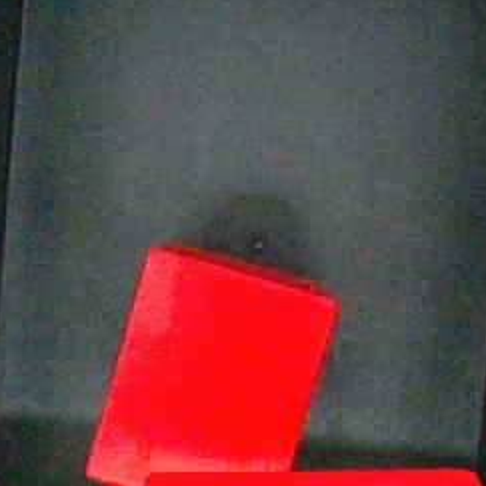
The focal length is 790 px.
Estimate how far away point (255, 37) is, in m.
0.153
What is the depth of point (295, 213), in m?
0.156
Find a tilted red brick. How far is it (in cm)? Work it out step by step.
Location: (213, 363)
Endpoints: (115, 365), (304, 418)
Apparent span = √((304 - 115)² + (418 - 365)²) = 196 px
True span ≈ 3.1 cm
Distance from the camera = focal length × true span / apparent span = 790 × 3.1 / 196 = 12.5 cm
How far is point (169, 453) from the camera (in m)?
0.125
